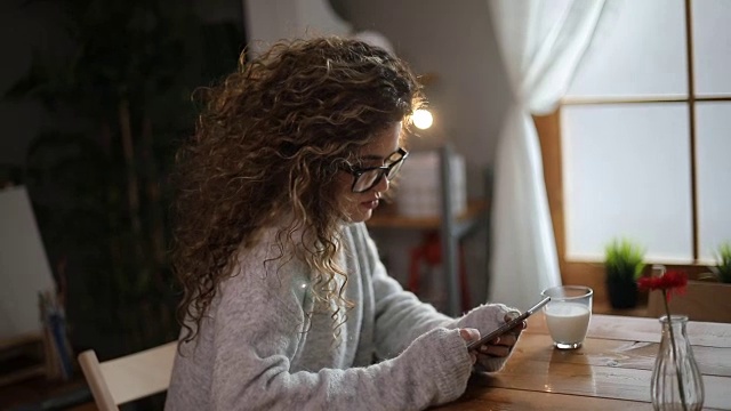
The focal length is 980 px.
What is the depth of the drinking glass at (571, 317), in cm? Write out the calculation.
Edges: (567, 285), (567, 349)
Real size ~ 11.0 cm
Size in pixels = 349 - 285 = 64 px
Distance from the camera = focal length * real size / size in pixels = 980 * 11.0 / 64 = 168.4 cm
